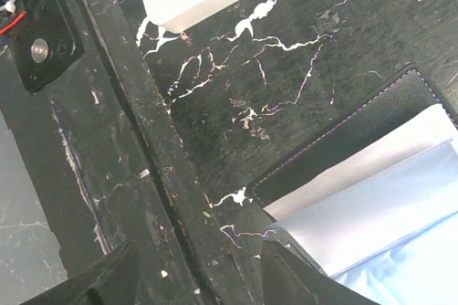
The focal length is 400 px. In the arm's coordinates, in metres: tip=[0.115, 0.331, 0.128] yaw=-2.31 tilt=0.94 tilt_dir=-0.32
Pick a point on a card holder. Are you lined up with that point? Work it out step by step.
Card holder: at (409, 95)
Spot straight below the gripper: (286, 220)
Offset right in the picture: about 0.068 m
Offset up in the picture: about 0.063 m
Picture right, in the arm's axes = (cos(yaw), sin(yaw)) = (cos(-2.31), sin(-2.31)) = (-0.674, -0.739)
Picture up, in the arm's axes = (-sin(yaw), cos(yaw)) = (0.739, -0.674)
Move = offset right * picture right + offset up * picture up = 0.068 * (-0.674, -0.739) + 0.063 * (0.739, -0.674) = (0.001, -0.093) m
Goal = tip + move = (0.115, 0.331) + (0.001, -0.093) = (0.116, 0.238) m
Distance to move = sqrt(0.001^2 + (-0.093)^2) = 0.093 m
Lined up (within 0.02 m)? 0.093 >= 0.02, so no
